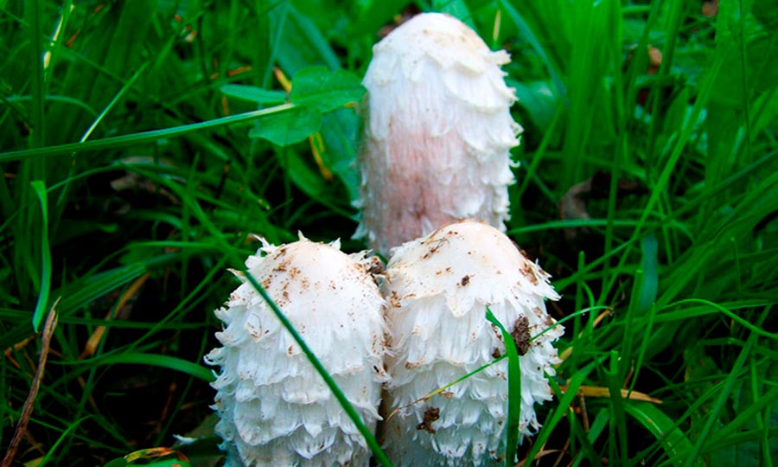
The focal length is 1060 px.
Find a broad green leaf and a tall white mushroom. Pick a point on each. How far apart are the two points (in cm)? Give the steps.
Broad green leaf: at (325, 88), depth ≈ 36.2 cm
Tall white mushroom: at (434, 132), depth ≈ 35.2 cm
Difference in the image plane ≈ 4.0 cm
Depth difference = 36.2 - 35.2 = 1.0 cm
Distance = sqrt(difference in the image plane^2 + depth difference^2) = sqrt(4.0^2 + 1.0^2) = 4.1 cm
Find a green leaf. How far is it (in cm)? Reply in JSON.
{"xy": [43, 258], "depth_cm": 31.8}
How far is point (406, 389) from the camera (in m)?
0.296
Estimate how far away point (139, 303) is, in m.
0.381
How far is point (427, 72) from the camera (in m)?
0.349
